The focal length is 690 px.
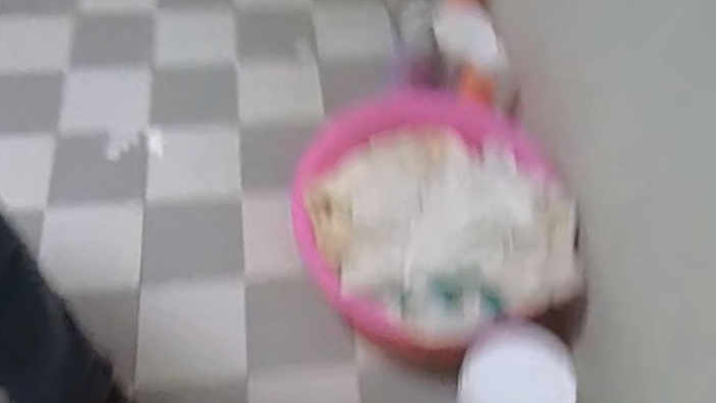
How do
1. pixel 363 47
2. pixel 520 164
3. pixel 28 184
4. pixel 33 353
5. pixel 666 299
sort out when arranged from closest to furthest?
pixel 33 353 < pixel 666 299 < pixel 520 164 < pixel 28 184 < pixel 363 47

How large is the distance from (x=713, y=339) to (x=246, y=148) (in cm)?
74.4

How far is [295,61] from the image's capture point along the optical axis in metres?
1.307

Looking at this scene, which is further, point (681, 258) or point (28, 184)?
point (28, 184)

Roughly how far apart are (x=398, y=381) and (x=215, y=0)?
845 mm

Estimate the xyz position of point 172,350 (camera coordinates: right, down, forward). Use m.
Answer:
(-0.265, 0.213, 0.973)

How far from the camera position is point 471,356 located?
85.5cm

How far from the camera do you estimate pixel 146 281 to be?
3.357ft

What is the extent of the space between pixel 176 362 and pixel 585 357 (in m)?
0.558

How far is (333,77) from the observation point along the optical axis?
1.262 metres

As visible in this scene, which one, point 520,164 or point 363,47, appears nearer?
point 520,164

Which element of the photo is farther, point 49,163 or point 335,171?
point 49,163

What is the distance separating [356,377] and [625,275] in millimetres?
376

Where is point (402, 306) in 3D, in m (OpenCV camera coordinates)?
(0.056, 0.131, 0.859)

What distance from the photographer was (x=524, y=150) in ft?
3.171

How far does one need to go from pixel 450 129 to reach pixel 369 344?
335 millimetres

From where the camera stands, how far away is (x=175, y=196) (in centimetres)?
112.0

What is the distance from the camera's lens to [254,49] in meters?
1.337

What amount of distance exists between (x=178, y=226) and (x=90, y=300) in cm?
17.2

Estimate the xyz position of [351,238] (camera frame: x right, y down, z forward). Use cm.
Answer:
(-0.8, 4.9, 91.3)

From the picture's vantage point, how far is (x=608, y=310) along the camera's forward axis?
0.855 metres

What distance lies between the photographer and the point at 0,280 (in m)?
0.665

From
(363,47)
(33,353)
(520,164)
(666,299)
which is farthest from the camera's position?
(363,47)
